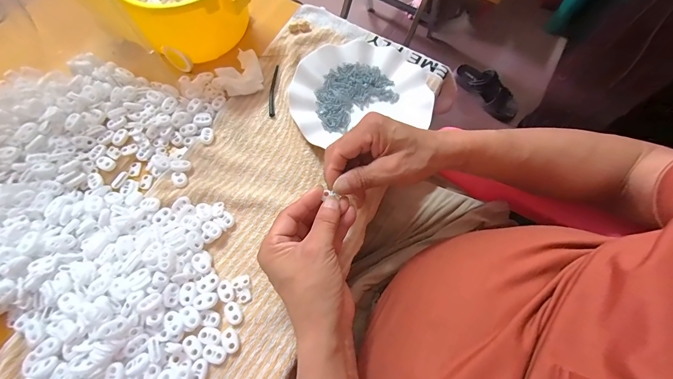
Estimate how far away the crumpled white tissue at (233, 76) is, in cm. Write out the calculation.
Edge pixels: (212, 81), (263, 81)
Real size ≈ 7.0 cm
Size in pixels = 263 - 212 = 51 px
Focal length ≈ 310 px
Depth = focal length * real size / size in pixels = 310 * 7.0 / 51 = 42.5 cm
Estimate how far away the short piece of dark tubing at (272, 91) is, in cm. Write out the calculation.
Edge pixels: (276, 65), (271, 118)
Real size ≈ 7.3 cm
Size in pixels = sqrt((276 - 271)^2 + (118 - 65)^2) = 53 px
Depth = focal length * real size / size in pixels = 310 * 7.3 / 53 = 42.7 cm
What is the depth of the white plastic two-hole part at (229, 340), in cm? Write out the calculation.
Edge pixels: (230, 327), (230, 354)
Real size ≈ 2.6 cm
Size in pixels = 354 - 327 = 27 px
Depth = focal length * real size / size in pixels = 310 * 2.6 / 27 = 29.9 cm
